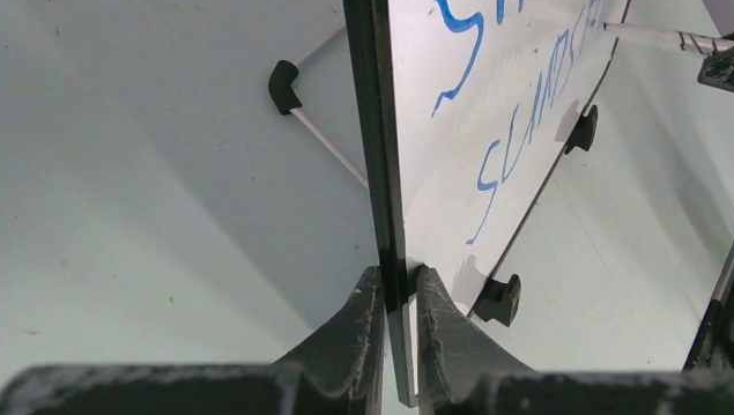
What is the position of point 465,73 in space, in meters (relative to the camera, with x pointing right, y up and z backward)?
(0.025, 0.034, -0.124)

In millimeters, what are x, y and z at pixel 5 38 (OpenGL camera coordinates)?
(-130, 61, -191)

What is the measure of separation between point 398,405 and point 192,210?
0.129m

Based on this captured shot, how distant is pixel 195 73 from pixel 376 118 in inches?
6.07

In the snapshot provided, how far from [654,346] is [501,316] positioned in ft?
0.583

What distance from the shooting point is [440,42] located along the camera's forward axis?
0.346ft

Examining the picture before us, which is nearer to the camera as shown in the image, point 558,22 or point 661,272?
point 558,22

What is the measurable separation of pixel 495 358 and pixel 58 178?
6.86 inches

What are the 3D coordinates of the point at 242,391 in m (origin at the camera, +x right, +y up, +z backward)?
(-0.008, -0.013, -0.034)

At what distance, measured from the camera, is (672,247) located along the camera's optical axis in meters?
0.399

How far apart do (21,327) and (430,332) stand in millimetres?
149

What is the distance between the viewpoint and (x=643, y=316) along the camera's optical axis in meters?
0.354

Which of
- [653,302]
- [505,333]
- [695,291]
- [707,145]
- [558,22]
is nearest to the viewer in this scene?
[558,22]

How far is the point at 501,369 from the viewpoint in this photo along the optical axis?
0.075 metres

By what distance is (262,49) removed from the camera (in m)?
0.244

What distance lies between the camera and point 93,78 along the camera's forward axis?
0.665 ft

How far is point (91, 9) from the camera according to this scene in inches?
8.22

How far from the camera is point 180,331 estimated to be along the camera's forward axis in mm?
195

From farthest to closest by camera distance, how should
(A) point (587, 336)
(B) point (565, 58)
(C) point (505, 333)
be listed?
1. (A) point (587, 336)
2. (C) point (505, 333)
3. (B) point (565, 58)

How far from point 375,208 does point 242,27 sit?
16.3 cm

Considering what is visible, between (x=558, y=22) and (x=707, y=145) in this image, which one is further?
(x=707, y=145)

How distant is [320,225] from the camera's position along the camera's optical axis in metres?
0.237

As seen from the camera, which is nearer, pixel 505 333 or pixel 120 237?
pixel 120 237
